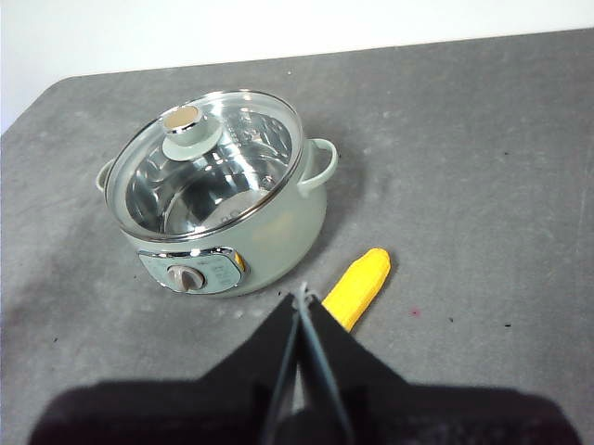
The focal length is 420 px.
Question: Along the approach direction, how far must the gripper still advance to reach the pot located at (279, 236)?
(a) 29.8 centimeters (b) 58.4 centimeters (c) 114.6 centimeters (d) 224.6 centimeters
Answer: (a) 29.8 centimeters

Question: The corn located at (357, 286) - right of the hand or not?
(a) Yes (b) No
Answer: (a) Yes

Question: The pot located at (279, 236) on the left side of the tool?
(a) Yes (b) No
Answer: (a) Yes

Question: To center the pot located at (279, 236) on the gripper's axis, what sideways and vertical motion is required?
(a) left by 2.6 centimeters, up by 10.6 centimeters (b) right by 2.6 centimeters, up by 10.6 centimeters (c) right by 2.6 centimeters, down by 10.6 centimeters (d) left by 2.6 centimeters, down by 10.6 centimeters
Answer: (d) left by 2.6 centimeters, down by 10.6 centimeters

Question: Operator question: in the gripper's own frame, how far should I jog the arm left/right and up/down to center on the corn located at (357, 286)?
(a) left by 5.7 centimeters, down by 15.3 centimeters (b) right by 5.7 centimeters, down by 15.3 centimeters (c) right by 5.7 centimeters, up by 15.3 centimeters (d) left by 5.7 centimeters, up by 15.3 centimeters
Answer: (b) right by 5.7 centimeters, down by 15.3 centimeters

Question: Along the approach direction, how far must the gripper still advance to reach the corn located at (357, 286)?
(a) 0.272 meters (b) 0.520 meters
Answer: (a) 0.272 meters

